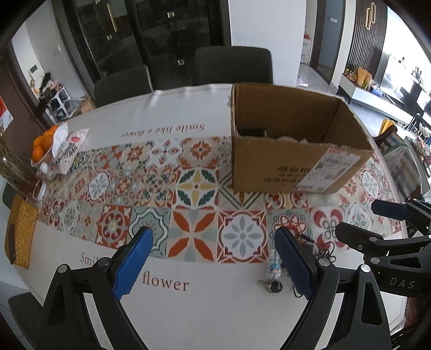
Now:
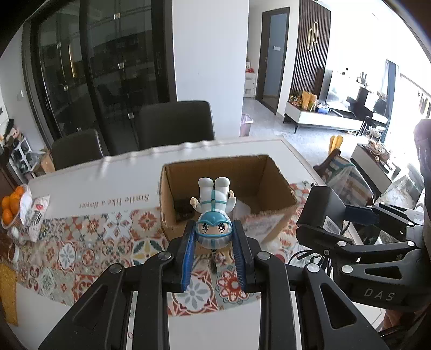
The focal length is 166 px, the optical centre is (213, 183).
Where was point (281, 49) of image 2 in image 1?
[338, 22]
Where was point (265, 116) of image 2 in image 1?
[318, 84]
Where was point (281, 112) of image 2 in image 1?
[335, 84]
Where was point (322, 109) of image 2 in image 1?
[376, 91]
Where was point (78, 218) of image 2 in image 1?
[119, 146]
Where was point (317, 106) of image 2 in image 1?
[372, 86]
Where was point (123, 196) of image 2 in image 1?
[175, 125]
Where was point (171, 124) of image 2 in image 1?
[229, 66]
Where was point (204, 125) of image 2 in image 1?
[265, 71]
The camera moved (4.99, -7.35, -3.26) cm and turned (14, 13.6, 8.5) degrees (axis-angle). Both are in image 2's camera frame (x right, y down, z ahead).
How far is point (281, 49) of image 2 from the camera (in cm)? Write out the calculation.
Match in image 1: (338, 22)
Lens distortion: too large to triangulate
Estimated depth ≈ 246.7 cm
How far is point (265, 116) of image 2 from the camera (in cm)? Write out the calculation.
Match in image 1: (318, 84)
Lens distortion: too large to triangulate
Estimated depth ≈ 263.2 cm
